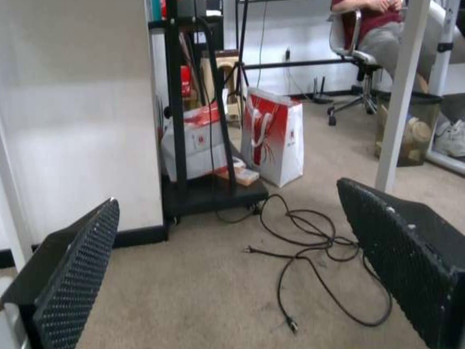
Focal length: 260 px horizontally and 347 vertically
**Question:** I'm curious how wide the bag near x=272, y=145 is.
**Answer:** 1.0 feet wide.

